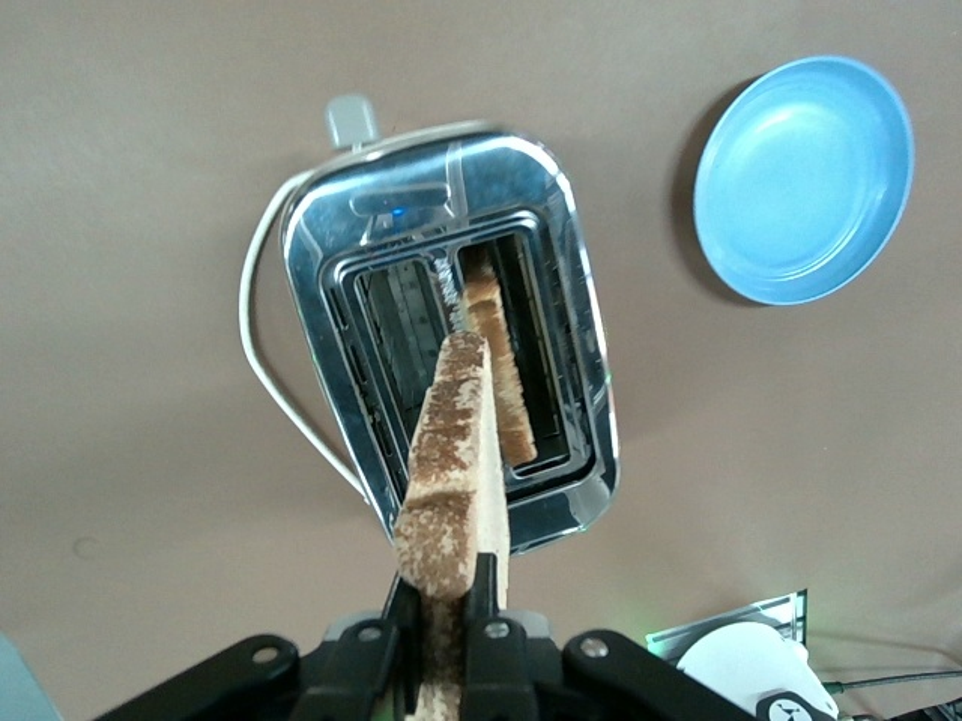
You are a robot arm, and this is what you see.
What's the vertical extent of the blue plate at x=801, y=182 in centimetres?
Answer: ~1.9 centimetres
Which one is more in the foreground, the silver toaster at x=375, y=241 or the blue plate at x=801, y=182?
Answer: the silver toaster
